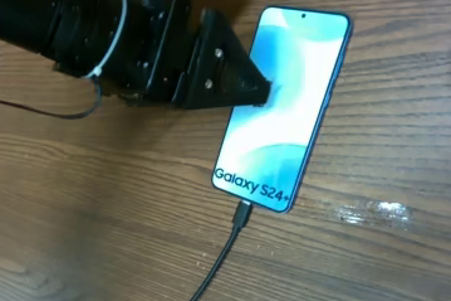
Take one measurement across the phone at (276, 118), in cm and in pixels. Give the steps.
True span ≈ 15.5 cm
Edge pixels: (251, 200), (310, 10)
Span in the image = √((310 - 251)² + (200 - 10)²) = 199 px
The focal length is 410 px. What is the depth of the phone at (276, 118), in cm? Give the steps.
Distance = focal length · true span / span in the image = 410 · 15.5 / 199 = 31.9 cm
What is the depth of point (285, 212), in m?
0.328
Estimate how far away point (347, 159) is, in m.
0.308
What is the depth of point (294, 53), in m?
0.319
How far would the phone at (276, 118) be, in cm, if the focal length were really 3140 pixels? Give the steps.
Distance = focal length · true span / span in the image = 3140 · 15.5 / 199 = 244.6 cm
